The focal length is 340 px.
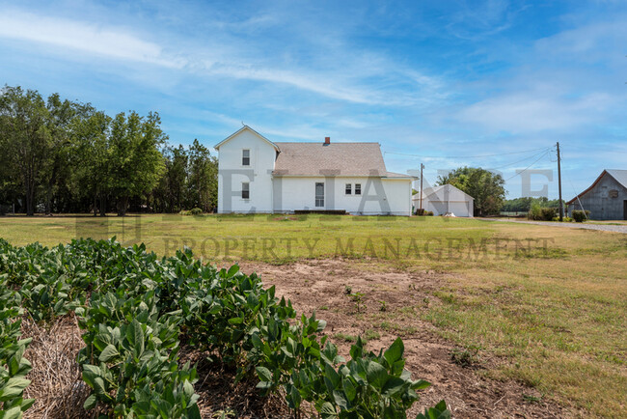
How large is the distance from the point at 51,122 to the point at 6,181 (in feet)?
30.4

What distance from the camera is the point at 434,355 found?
2943 mm

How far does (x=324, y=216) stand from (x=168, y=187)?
1047 inches

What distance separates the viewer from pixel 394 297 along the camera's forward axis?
4.60 metres

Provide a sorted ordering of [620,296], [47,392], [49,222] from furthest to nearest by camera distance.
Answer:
[49,222]
[620,296]
[47,392]

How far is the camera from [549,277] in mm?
6109

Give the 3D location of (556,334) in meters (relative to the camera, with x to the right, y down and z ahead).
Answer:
(2.45, 1.26, 3.47)

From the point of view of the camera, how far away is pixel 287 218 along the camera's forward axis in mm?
20281

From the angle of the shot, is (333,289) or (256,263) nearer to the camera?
(333,289)

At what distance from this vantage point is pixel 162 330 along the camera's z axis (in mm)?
1811

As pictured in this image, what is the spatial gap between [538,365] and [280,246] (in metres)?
6.76

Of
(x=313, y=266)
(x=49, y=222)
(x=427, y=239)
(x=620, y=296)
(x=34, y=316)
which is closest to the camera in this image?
(x=34, y=316)

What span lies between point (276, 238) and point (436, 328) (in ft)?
24.4

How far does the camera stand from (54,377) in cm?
201

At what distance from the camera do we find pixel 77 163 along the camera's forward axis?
3481cm

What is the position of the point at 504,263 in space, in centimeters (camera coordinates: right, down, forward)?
(413, 116, 745)

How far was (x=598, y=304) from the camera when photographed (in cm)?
449

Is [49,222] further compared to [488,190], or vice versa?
[488,190]

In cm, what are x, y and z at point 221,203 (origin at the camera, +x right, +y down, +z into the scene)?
(-748, -51, 2791)

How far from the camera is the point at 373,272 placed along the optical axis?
6.15 meters

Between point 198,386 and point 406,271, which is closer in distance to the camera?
point 198,386

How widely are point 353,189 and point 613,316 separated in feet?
78.5

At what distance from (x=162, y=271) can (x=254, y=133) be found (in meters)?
25.6
